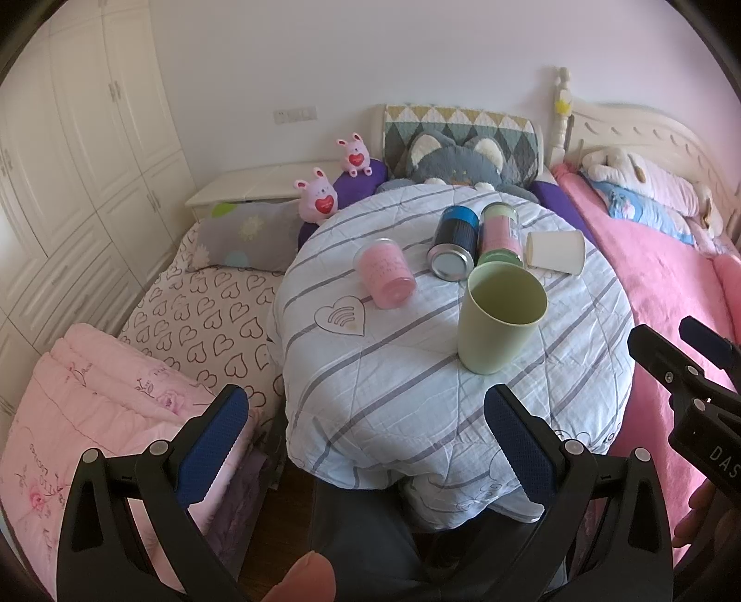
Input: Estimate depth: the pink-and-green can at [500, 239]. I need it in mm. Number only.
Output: 342
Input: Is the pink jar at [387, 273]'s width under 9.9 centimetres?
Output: yes
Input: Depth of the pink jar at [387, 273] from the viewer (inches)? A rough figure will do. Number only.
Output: 13
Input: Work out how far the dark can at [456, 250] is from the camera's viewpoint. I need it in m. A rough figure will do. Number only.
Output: 0.34
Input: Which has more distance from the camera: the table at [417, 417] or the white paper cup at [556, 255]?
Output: white paper cup
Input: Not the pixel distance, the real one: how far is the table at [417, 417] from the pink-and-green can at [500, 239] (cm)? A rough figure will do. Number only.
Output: 25
